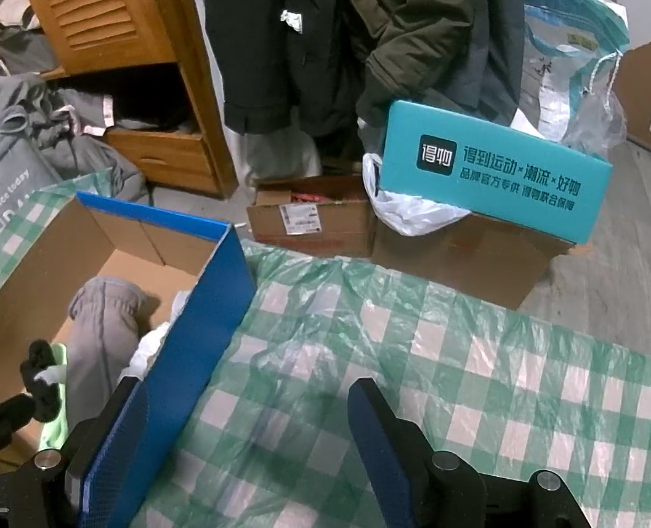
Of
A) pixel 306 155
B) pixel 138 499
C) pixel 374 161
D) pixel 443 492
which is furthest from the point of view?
pixel 306 155

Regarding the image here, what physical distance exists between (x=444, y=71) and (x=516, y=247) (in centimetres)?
29.5

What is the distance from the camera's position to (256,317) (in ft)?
1.262

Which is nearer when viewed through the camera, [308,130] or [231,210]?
[308,130]

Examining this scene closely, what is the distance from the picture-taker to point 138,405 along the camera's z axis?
94mm

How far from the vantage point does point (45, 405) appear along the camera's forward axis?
0.298 metres

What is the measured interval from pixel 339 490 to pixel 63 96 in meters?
1.143

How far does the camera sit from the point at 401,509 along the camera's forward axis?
7.0cm

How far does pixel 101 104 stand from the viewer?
2.819 ft

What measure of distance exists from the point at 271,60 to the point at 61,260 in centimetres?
41.5

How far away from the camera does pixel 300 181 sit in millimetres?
842

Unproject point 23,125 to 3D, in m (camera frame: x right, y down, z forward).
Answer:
(-0.527, -0.269, 0.495)

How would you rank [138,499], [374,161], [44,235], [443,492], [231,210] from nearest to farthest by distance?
[443,492] → [138,499] → [44,235] → [374,161] → [231,210]

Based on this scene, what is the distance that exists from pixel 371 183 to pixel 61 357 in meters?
0.482

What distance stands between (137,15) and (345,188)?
1.855 ft

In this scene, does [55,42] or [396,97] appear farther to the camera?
[55,42]

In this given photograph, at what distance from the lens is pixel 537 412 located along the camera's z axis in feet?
1.037

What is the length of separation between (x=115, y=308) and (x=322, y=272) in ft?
0.688

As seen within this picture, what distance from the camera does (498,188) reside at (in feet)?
1.604

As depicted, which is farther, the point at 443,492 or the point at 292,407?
the point at 292,407

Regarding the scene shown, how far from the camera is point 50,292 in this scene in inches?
14.12

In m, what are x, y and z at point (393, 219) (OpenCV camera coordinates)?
(0.100, -0.065, 0.552)

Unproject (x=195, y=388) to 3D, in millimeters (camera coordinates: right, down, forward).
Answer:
(-116, 113, 318)
